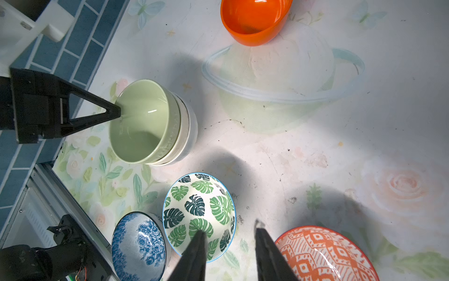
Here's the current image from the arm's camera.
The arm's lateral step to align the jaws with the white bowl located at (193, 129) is 5.4cm to the left.
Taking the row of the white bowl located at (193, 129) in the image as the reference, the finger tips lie below it.
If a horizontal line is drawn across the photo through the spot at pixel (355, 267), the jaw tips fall above it.
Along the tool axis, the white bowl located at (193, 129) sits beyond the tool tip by 17.5cm.
